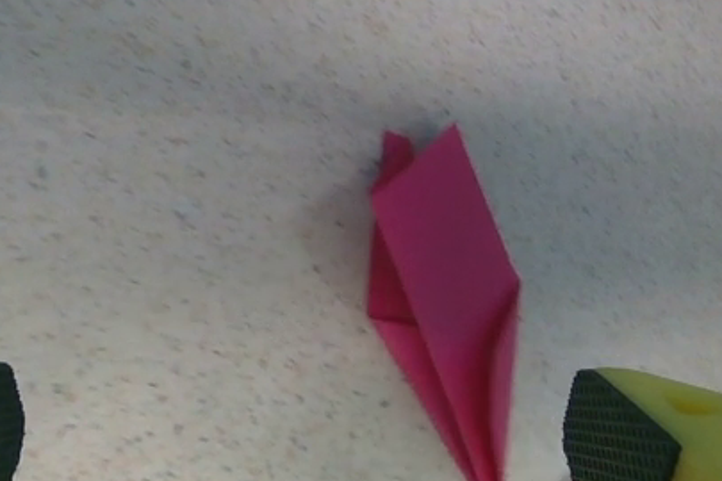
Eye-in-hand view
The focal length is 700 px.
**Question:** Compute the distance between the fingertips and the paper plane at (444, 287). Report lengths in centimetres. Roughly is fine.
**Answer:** 28

